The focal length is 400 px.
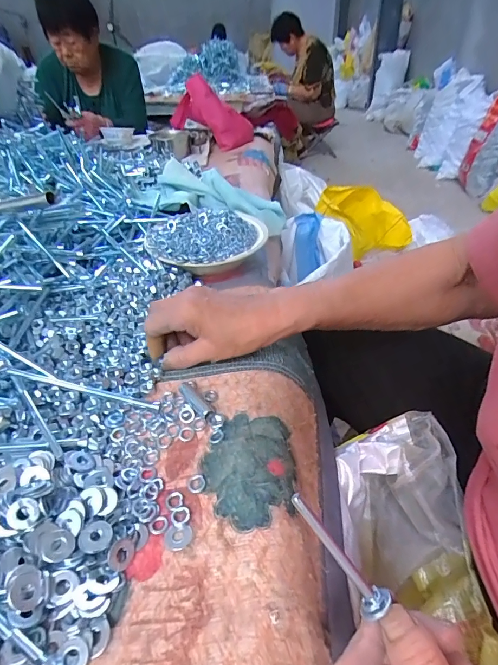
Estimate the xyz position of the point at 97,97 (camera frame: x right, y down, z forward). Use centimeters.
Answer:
(-54.5, -84.4, 142.7)

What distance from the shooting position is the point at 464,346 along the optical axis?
0.454 metres

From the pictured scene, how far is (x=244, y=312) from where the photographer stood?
36.7 cm

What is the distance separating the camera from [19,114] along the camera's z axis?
2.922ft

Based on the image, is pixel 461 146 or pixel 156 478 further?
pixel 461 146

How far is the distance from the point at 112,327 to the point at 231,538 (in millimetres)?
265

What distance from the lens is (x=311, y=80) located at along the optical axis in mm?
2474

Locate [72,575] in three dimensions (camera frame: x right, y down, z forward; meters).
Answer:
(-0.107, 0.147, 0.240)

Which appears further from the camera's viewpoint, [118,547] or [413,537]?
[413,537]

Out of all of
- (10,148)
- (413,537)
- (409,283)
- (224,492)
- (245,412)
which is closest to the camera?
(224,492)

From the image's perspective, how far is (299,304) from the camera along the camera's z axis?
370mm

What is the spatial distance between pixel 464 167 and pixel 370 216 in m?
1.244

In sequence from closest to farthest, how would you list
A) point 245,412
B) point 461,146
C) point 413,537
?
point 245,412 < point 413,537 < point 461,146

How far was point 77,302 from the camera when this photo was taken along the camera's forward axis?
0.460m

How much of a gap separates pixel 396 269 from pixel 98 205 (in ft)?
1.478

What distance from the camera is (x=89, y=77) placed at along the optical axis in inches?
51.50

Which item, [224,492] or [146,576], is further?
[224,492]

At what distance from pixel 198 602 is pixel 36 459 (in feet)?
0.507

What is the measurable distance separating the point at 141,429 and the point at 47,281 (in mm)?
232

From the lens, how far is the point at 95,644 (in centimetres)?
21.9

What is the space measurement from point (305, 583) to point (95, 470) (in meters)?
0.169

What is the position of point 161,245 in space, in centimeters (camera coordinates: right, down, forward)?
(-11.6, -11.5, 52.6)

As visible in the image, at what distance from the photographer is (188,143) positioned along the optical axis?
115.9 cm
